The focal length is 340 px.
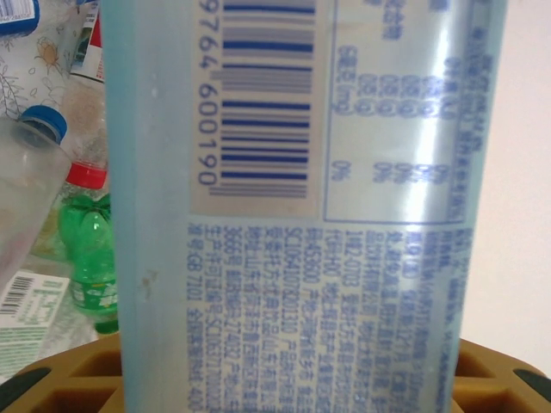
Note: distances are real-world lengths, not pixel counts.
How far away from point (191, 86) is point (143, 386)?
0.151 feet

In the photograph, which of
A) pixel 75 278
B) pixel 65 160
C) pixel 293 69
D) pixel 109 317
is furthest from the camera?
pixel 109 317

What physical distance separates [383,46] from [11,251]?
215 millimetres

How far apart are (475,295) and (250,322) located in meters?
0.571

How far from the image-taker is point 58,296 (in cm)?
27.9

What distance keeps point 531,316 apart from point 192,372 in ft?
2.038

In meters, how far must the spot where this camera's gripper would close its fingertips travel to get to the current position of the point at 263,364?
0.044

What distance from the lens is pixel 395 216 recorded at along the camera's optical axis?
4.5 cm

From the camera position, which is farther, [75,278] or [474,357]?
[75,278]

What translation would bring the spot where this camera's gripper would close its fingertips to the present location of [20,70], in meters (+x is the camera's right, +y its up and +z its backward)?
(-0.194, 0.137, -0.161)

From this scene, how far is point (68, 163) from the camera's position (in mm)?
239

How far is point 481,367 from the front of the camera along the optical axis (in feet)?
0.207

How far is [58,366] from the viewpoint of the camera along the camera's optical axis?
6.4 cm

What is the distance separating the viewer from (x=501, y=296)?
1.670 feet

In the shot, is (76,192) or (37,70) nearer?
(37,70)

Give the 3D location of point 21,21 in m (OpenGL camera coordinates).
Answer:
(-0.151, 0.110, -0.200)

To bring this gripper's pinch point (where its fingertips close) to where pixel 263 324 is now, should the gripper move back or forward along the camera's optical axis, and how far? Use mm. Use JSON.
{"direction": "back", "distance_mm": 42}

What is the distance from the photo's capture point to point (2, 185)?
0.637 feet

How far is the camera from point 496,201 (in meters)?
0.493

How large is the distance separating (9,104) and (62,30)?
7.8cm

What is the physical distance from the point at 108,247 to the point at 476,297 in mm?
515

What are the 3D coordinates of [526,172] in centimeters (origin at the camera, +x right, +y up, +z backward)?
(35.6, 4.7, -47.8)

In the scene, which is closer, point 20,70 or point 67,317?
point 20,70

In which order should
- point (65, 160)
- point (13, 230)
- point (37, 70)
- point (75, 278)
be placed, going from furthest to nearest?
point (75, 278)
point (37, 70)
point (65, 160)
point (13, 230)

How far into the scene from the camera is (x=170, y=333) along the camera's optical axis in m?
0.051

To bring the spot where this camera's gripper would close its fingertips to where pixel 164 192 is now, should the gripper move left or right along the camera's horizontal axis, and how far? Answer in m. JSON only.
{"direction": "left", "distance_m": 0.017}

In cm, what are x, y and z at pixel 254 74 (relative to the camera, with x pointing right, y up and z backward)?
(-0.3, 1.7, -4.4)
